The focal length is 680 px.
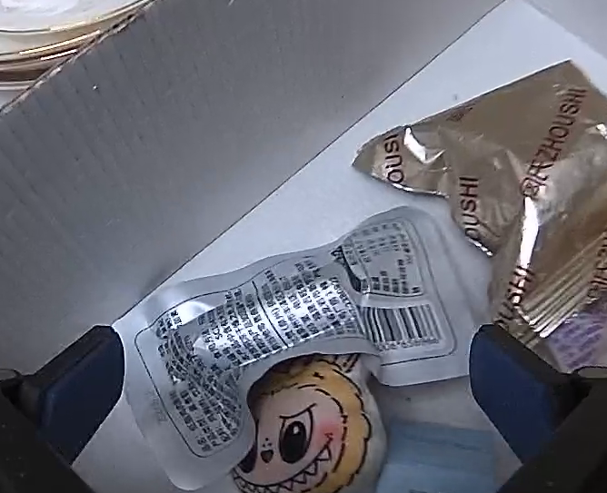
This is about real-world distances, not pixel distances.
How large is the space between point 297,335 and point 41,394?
92 millimetres

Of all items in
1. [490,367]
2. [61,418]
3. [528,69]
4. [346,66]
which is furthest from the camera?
[528,69]

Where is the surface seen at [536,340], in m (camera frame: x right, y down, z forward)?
(0.065, 0.028, 0.184)

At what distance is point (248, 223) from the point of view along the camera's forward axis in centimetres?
23.9

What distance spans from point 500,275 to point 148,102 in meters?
0.109

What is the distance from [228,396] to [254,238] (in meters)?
0.066

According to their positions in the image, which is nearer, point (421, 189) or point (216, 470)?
point (216, 470)

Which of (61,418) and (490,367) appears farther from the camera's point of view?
(490,367)

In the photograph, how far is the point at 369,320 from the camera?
19.5cm

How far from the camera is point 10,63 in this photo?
0.227 metres

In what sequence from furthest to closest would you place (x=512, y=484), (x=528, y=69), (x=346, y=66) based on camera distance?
(x=528, y=69) > (x=346, y=66) > (x=512, y=484)

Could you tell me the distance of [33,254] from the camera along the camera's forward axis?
170 millimetres

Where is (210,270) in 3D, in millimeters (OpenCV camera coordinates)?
(-32, 8, 233)

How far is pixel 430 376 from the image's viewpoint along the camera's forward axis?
0.184 metres

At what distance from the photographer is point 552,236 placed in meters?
0.187

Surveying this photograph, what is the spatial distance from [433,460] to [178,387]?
0.079 m

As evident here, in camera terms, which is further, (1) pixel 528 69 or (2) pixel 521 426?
(1) pixel 528 69

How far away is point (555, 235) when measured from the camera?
0.613 ft

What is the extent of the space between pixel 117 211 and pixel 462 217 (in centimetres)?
10.6

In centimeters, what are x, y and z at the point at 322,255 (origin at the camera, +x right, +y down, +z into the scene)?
(0.6, 0.3, 22.1)

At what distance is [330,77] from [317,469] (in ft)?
0.402

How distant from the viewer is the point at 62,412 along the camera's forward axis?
4.42 inches

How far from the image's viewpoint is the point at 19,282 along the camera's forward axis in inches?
6.82
